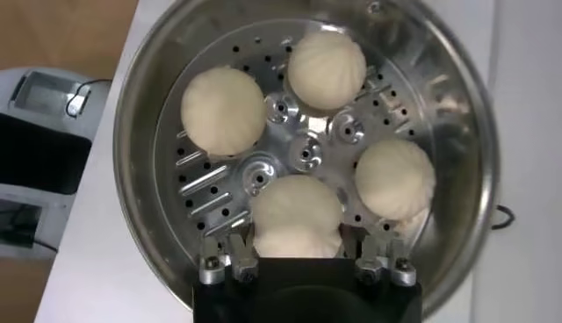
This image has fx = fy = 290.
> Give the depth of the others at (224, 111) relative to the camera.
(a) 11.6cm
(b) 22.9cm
b
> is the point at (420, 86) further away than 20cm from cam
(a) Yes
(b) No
a
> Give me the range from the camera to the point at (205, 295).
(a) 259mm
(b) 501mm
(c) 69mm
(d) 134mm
d
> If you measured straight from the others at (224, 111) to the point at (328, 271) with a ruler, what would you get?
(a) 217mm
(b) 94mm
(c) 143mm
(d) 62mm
c
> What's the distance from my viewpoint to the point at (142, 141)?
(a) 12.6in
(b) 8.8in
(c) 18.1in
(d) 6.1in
b
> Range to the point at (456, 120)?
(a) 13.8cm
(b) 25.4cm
b
